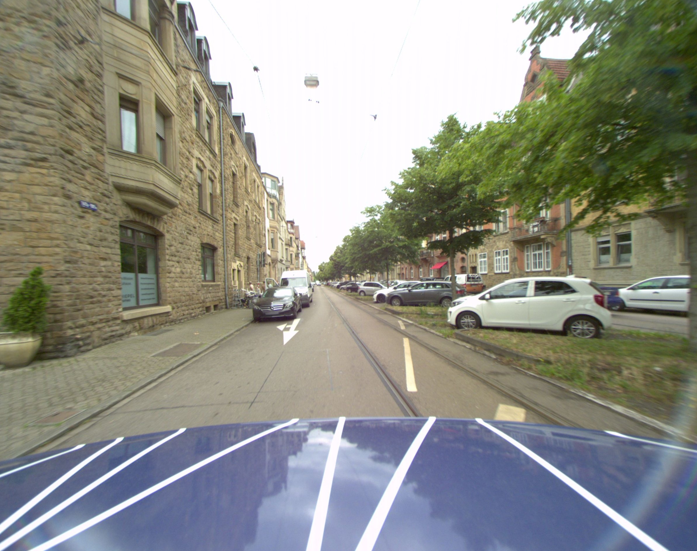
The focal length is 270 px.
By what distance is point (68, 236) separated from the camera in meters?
5.69

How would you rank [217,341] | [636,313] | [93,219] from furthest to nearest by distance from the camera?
[636,313]
[217,341]
[93,219]

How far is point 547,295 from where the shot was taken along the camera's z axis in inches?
267

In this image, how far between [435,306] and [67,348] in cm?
1284

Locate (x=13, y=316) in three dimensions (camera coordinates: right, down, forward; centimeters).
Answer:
(-619, 75, 475)

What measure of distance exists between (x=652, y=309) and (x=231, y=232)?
19967 mm

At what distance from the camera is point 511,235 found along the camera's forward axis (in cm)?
2322

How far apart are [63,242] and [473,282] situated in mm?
23921

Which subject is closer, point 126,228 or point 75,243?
point 75,243

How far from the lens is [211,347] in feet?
23.4

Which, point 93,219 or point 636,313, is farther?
point 636,313

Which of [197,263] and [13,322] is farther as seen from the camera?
[197,263]

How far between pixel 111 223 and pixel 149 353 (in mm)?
3563

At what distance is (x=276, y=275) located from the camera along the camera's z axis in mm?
35262

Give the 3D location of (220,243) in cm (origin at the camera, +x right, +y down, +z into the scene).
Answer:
(-725, -181, 1500)

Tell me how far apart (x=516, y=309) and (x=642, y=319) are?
704 centimetres

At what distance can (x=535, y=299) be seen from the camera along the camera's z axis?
667 centimetres

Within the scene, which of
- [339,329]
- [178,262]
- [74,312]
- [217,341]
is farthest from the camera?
[178,262]

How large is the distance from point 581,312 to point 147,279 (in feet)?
40.4

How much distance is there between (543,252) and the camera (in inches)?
778

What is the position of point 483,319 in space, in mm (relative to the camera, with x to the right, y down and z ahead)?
(3613, 1200, 7201)

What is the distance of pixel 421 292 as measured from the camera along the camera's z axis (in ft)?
45.0

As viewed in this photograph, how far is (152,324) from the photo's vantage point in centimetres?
833
